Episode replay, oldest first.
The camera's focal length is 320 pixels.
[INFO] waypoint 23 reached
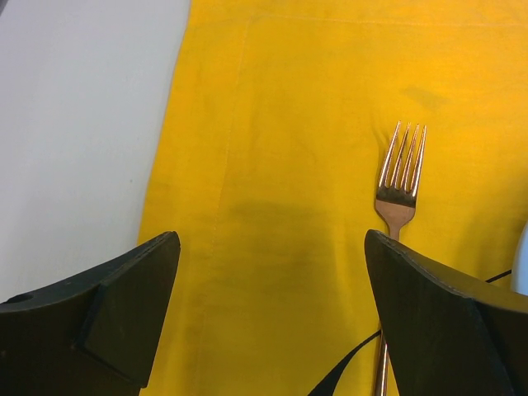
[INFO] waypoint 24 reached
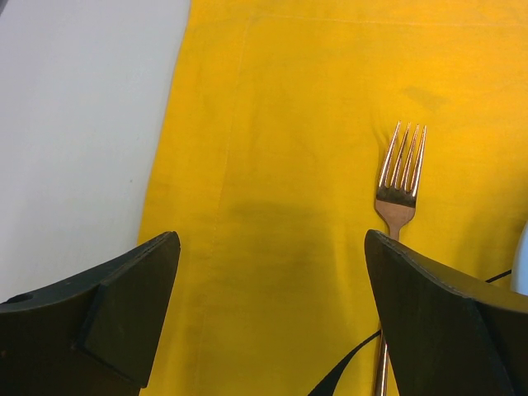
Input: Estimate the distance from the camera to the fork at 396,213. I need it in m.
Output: 0.187 meters.
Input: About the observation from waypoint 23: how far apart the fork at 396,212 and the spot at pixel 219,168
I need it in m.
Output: 0.108 meters.
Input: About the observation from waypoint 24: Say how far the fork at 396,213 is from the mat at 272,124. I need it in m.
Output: 0.095 meters.
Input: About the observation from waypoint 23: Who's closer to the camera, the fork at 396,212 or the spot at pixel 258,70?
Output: The fork at 396,212.
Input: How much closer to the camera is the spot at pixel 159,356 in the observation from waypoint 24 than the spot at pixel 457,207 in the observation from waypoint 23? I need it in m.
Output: 0.029 meters.
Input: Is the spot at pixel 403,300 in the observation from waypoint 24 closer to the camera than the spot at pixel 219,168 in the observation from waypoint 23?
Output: Yes.
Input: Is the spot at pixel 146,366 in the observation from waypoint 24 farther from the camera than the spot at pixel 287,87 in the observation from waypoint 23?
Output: No.
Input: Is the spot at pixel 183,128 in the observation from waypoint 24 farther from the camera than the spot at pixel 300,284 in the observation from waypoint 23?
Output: Yes.
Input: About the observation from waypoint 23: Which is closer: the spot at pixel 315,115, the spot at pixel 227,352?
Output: The spot at pixel 227,352.
